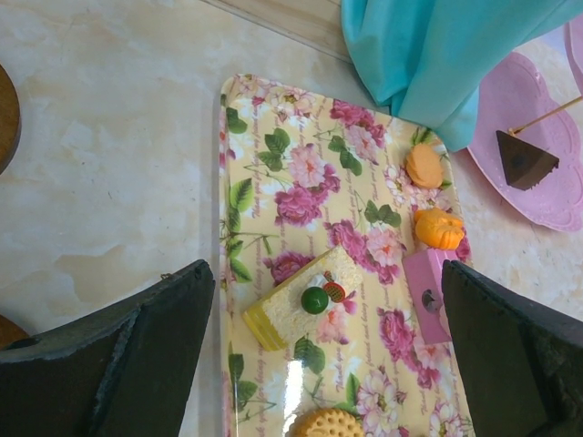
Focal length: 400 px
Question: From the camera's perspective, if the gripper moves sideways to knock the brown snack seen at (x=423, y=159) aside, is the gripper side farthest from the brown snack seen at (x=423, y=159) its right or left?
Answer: left

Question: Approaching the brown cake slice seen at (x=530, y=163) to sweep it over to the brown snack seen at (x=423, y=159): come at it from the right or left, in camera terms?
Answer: right

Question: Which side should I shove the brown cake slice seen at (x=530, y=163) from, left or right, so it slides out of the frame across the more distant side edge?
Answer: right

